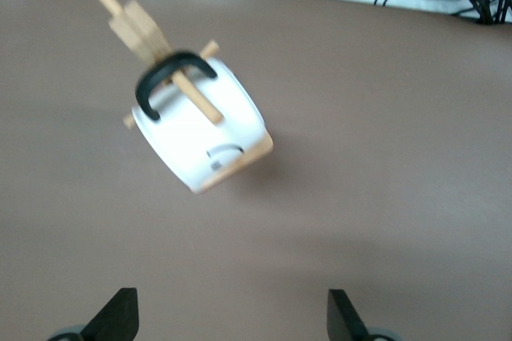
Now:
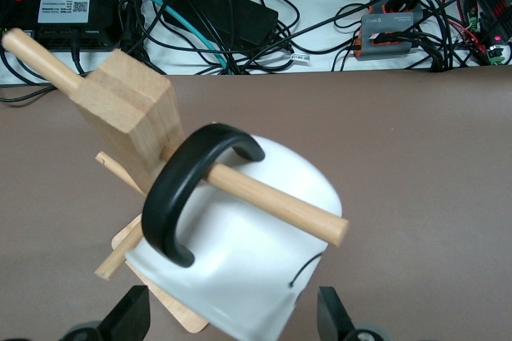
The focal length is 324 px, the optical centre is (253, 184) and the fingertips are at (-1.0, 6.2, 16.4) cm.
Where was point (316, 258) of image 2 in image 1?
[236, 148]
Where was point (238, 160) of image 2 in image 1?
[200, 74]
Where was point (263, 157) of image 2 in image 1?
[214, 76]
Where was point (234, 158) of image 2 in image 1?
[199, 72]
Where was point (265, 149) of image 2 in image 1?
[217, 71]
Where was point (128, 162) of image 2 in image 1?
[140, 61]
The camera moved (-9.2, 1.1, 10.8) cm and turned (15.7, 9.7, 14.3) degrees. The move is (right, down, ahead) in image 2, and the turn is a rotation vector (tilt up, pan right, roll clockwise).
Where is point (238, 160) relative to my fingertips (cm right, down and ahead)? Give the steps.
Same point in image 1: (200, 74)
Lens distortion: small
With the camera's turn undone = (200, 74) rotated by (-15.7, -9.7, -14.3) degrees = (131, 186)
Disparity in x = 131 − 238 = -107 px
Pixels from centre = 131 − 253 = -122 px
Depth = (focal length × move right − pixels from centre × move ahead) / disparity = (324 × (-9.2) − (-122) × 10.8) / (-107) = (-2980.8 − (-1317.6)) / (-107) = -1663.2 / (-107) = 15.5 cm
Right of the camera = (x − centre x) × depth / focal length = (238 − 253) × 15.5 / 324 = -0.7 cm
Down from the camera = (y − centre y) × depth / focal length = (160 − 184) × 15.5 / 324 = -1.1 cm
From the fingertips = (right, down, depth) − fingertips = (-0.7, -1.1, 15.5) − (-1.0, 6.2, 16.4) = (0.3, -7.3, -0.9) cm
Between the fingers? no
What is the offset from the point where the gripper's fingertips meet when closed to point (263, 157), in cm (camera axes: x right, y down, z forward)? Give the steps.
Same point in image 1: (214, 76)
Lens distortion: small
With the camera's turn undone = (214, 76) rotated by (-15.7, -9.7, -14.3) degrees = (145, 185)
Disparity in x = 145 − 263 = -118 px
Pixels from centre = 145 − 253 = -108 px
Depth = (focal length × move right − pixels from centre × move ahead) / disparity = (324 × (-9.2) − (-108) × 10.8) / (-118) = (-2980.8 − (-1166.4)) / (-118) = -1814.4 / (-118) = 15.4 cm
Right of the camera = (x − centre x) × depth / focal length = (263 − 253) × 15.4 / 324 = 0.5 cm
Down from the camera = (y − centre y) × depth / focal length = (157 − 184) × 15.4 / 324 = -1.3 cm
From the fingertips = (right, down, depth) − fingertips = (0.5, -1.3, 15.4) − (-1.0, 6.2, 16.4) = (1.5, -7.5, -1.0) cm
Between the fingers? no
